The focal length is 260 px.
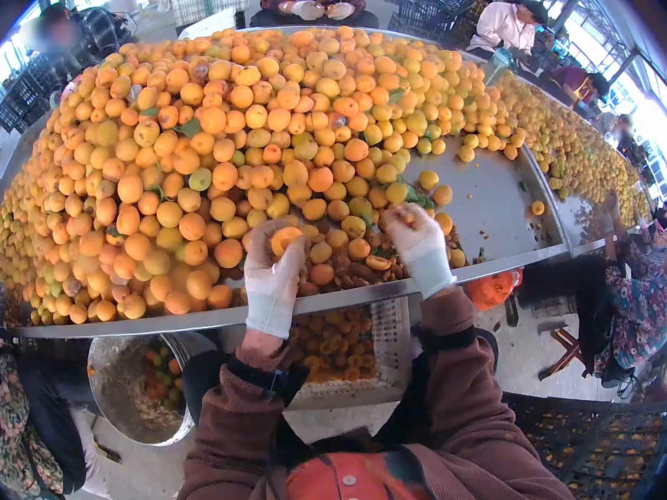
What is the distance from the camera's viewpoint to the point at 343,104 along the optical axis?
0.441 meters

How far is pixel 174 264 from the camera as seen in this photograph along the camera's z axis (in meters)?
0.386

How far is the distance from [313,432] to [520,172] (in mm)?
1082

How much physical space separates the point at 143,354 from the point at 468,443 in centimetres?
83.5

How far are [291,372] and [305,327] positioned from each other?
461 mm

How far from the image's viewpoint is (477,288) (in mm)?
820

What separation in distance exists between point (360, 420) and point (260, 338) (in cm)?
66.0

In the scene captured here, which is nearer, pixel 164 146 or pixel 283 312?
pixel 283 312

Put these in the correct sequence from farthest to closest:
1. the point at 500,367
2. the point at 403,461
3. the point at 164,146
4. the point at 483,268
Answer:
the point at 500,367 > the point at 483,268 > the point at 164,146 > the point at 403,461

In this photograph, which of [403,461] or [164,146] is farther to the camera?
[164,146]

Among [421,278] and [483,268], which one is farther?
[483,268]

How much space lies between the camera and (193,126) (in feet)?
1.165

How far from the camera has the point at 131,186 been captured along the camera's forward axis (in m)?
0.315

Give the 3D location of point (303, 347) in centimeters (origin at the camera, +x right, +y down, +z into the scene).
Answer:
(-9.3, 30.6, 76.1)

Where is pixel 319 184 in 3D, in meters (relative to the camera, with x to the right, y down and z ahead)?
(-0.025, -0.118, 0.453)

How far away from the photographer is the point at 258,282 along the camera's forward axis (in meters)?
0.280

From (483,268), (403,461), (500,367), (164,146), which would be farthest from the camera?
(500,367)

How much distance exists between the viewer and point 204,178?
359 millimetres

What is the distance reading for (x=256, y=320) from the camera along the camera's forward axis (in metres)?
0.275

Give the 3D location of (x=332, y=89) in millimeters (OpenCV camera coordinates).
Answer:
(0, -321, 440)

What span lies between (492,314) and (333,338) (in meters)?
0.673

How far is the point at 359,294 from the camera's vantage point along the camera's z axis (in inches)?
16.39

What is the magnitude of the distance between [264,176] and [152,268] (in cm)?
23.9
